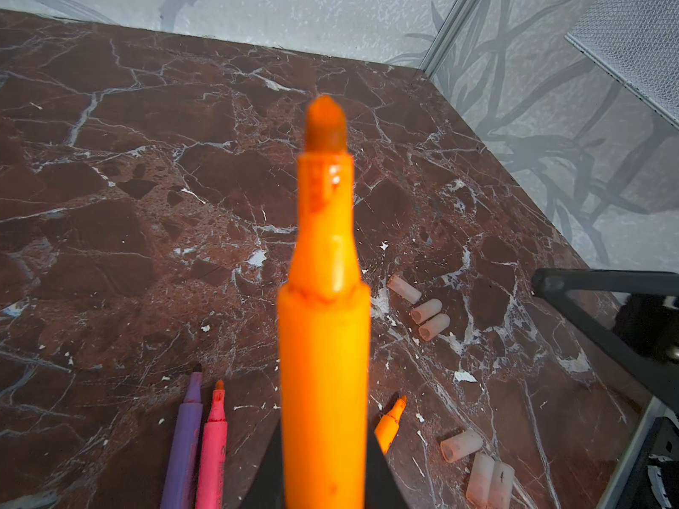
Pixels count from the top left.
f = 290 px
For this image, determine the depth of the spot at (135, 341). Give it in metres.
0.206 metres
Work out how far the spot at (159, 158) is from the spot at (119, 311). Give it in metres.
0.159 metres
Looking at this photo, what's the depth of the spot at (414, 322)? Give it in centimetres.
31.8 centimetres
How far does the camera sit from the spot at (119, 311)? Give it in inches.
8.3 inches
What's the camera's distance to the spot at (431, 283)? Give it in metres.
0.357 metres
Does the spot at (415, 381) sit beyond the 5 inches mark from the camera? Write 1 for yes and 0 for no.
1
